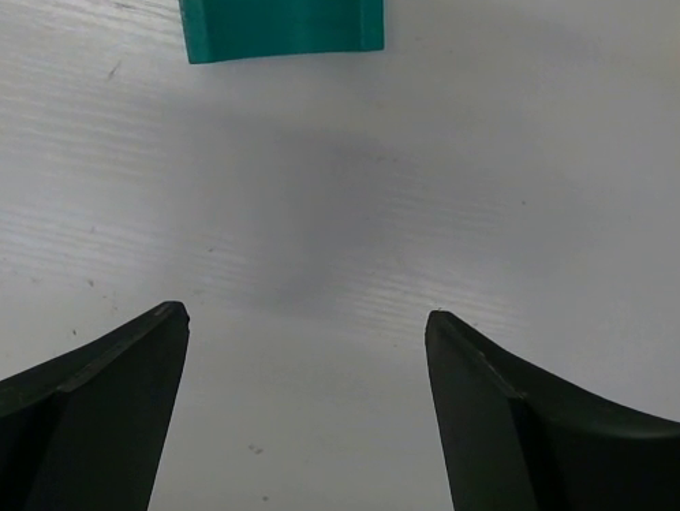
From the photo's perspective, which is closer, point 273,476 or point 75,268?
point 75,268

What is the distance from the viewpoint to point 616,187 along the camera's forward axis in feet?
0.906

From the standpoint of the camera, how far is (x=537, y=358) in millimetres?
313

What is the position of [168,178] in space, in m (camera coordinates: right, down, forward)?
(-0.076, -0.034, 0.237)

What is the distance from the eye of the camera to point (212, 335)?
0.894 feet

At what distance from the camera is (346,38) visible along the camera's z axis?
207mm

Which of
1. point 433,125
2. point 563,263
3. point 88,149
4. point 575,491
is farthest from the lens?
point 563,263

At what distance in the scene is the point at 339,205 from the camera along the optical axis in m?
0.255

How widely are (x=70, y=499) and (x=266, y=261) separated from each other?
0.593 feet

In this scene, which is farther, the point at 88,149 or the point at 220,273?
the point at 220,273

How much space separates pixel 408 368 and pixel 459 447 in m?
0.188

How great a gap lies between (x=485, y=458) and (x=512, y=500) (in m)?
0.013

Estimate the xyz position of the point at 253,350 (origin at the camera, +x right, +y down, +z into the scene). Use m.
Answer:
(-0.045, 0.050, 0.280)

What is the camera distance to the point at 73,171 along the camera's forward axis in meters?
0.229

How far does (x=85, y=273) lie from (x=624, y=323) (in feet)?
0.962

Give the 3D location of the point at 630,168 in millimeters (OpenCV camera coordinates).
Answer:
(146, -44, 273)

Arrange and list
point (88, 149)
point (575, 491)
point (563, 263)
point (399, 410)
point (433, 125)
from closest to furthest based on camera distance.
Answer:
point (575, 491)
point (88, 149)
point (433, 125)
point (563, 263)
point (399, 410)

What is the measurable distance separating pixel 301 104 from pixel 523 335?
0.178 metres

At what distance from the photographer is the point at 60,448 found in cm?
8.0

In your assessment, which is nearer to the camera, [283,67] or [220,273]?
[283,67]

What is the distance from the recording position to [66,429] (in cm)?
8.2

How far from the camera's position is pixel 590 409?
0.262ft
